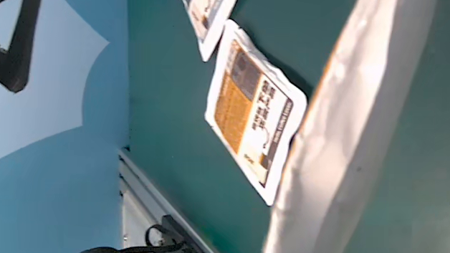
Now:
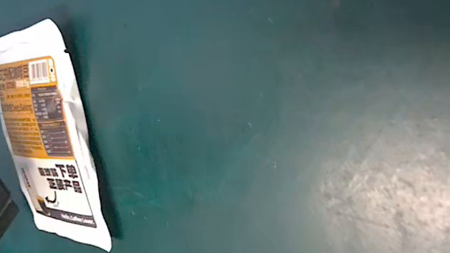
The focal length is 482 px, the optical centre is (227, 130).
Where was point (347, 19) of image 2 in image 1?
out of view
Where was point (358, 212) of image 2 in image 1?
out of view
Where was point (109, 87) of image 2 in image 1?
hidden
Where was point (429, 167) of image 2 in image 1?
out of view
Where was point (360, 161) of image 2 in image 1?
out of view
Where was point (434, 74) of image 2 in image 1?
out of view
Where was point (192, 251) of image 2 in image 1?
out of view
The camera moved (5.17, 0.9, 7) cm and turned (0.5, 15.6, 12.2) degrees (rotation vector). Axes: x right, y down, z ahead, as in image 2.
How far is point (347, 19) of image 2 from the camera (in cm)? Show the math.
In image 1: out of view, so can't triangulate
Depth by eye ≈ 14.3 cm
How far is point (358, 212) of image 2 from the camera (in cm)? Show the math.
In image 1: out of view, so can't triangulate
Depth by eye ≈ 15.6 cm
